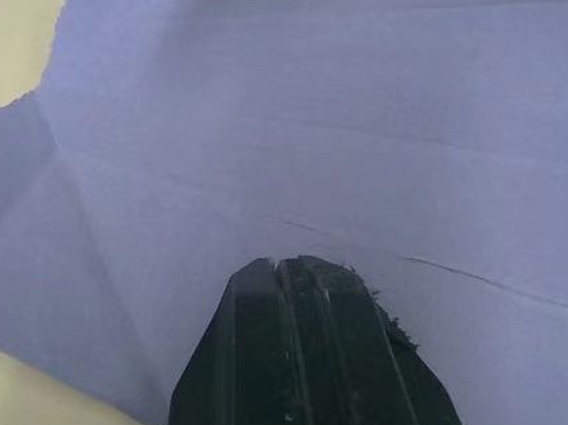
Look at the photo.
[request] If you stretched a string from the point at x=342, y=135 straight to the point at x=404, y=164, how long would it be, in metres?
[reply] 0.015 metres
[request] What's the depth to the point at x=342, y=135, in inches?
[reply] 4.5 inches
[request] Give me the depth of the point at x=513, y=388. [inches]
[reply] 3.1 inches
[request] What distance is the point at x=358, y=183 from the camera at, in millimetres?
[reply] 106 millimetres
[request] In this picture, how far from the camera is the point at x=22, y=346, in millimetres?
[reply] 93 millimetres
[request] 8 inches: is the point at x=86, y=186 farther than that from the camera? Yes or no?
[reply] no
